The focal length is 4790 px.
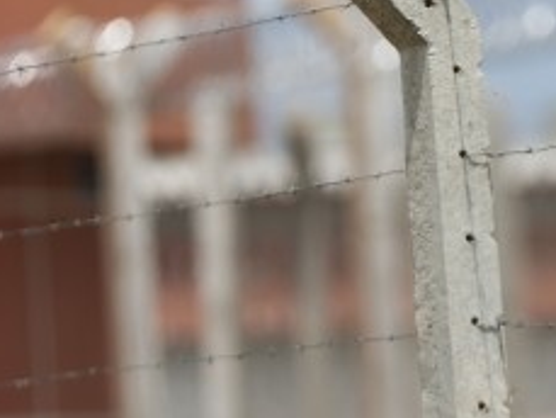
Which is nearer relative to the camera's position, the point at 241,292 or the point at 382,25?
the point at 382,25

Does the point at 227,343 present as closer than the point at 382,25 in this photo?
No

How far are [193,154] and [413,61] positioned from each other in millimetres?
28610

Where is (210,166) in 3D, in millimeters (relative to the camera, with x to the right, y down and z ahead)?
(-441, -276, 31130)

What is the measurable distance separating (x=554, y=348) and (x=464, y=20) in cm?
4081

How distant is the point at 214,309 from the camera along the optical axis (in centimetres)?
2986

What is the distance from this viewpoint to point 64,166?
3564 cm

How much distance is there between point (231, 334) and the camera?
3052 centimetres

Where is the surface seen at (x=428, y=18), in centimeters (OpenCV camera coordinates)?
(27, -35, 874)

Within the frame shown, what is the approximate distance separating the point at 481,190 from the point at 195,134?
23970mm

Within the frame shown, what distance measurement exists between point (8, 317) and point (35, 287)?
295 millimetres

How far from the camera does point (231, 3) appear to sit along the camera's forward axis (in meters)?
34.4

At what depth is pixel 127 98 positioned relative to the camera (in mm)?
29916

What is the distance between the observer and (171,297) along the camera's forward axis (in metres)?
45.0

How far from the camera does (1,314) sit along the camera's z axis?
117ft

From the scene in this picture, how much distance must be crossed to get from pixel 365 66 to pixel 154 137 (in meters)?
7.86

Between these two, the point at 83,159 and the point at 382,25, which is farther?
the point at 83,159

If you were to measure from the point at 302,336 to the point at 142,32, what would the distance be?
6957mm

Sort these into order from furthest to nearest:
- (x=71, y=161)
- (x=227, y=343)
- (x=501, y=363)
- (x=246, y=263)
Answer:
(x=246, y=263)
(x=71, y=161)
(x=227, y=343)
(x=501, y=363)

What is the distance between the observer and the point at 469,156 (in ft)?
28.8

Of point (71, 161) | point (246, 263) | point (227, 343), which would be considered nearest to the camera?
point (227, 343)

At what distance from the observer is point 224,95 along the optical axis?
31427mm

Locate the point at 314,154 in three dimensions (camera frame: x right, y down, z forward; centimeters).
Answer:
(25, -38, 3337)
